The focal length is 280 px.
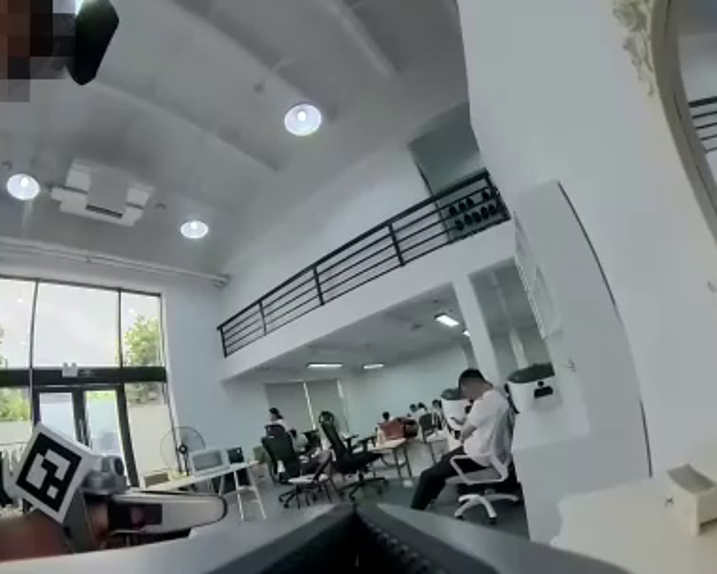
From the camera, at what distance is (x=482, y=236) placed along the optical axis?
3.559 meters

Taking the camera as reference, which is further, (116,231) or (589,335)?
(116,231)

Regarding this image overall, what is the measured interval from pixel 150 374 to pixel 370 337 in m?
4.455

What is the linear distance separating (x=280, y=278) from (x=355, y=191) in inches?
83.27

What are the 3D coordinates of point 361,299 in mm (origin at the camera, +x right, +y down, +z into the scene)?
(43, 179, 4313)

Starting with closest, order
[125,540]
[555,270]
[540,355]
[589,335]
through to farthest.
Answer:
[125,540] → [589,335] → [555,270] → [540,355]

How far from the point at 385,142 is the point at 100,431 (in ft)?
22.960

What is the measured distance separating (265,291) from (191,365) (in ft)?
7.275

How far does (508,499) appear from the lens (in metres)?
1.765

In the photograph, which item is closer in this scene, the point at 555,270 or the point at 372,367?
the point at 555,270

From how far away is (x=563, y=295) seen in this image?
1.137 m

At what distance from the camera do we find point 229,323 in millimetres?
6099

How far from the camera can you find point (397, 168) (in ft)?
15.553

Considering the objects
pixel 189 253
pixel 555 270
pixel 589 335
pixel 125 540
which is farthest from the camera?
pixel 189 253

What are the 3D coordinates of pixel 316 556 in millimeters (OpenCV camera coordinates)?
(-13, 80, 61)

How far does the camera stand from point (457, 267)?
11.908 feet

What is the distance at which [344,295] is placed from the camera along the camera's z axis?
4.516 m

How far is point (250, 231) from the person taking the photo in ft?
20.486

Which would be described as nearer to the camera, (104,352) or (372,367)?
(104,352)

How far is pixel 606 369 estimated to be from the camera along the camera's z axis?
95.9 centimetres

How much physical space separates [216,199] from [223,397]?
4125 millimetres

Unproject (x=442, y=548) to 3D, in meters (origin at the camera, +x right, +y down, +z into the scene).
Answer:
(0.024, 0.070, 0.055)

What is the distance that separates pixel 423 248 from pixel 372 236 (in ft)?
2.890
